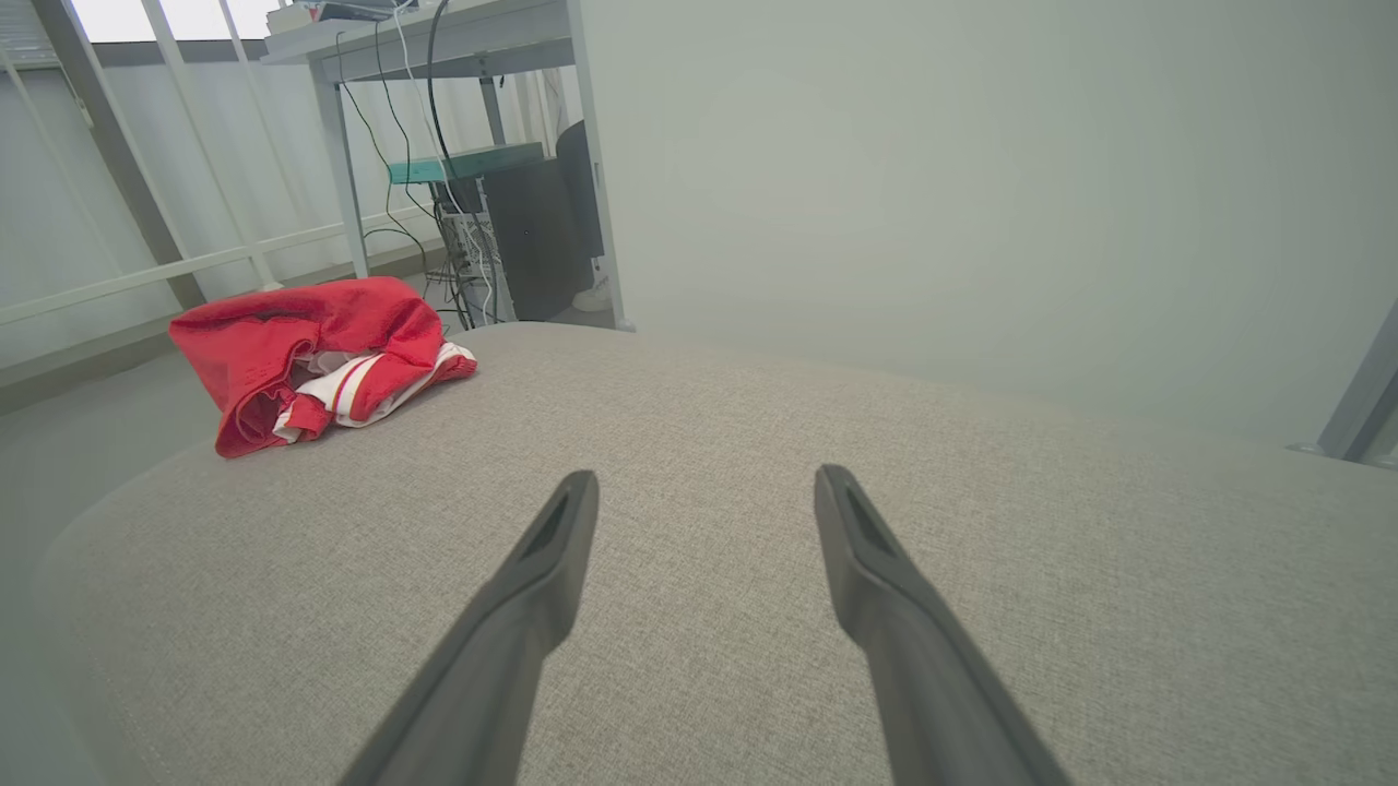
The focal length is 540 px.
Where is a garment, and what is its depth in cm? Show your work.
Position in the image: (312, 356)
Endpoints: (307, 287), (343, 424)
Size in pixels = sqrt((343 - 307)^2 + (424 - 287)^2) = 142 px
True size ≈ 11.7 cm
Distance = focal length * true size / size in pixels = 540 * 11.7 / 142 = 44.5 cm
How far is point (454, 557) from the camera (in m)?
0.292
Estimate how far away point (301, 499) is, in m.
0.354
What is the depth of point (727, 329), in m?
0.888
